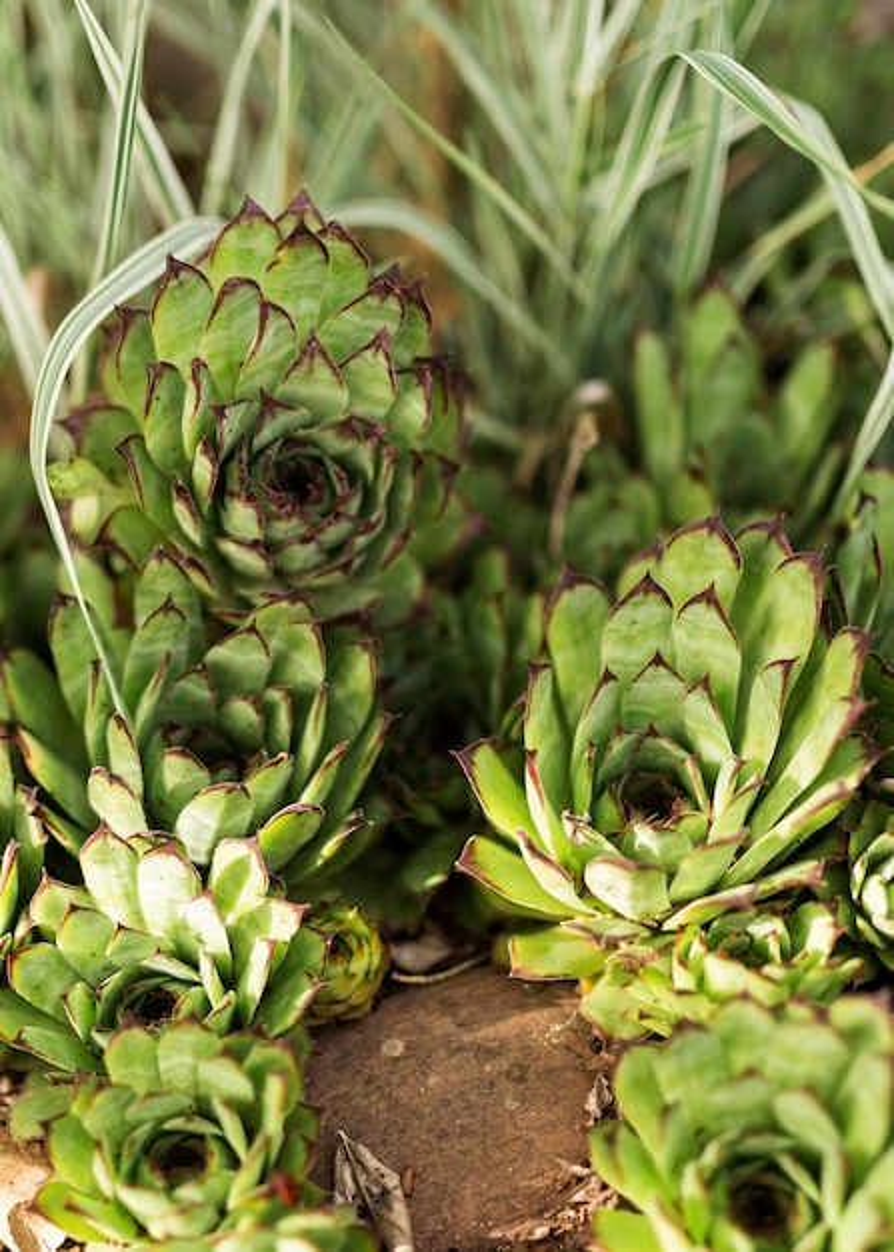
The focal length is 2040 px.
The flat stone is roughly 2.3 in across.
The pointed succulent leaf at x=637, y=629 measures 0.5 in across.
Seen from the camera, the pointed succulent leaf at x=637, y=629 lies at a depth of 15.7 in.
